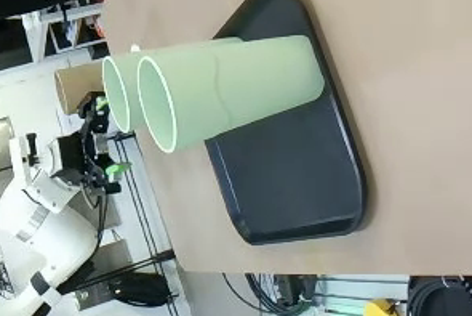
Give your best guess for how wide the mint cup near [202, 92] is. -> Approx. 3 inches.
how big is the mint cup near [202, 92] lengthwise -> Approx. 7 inches.
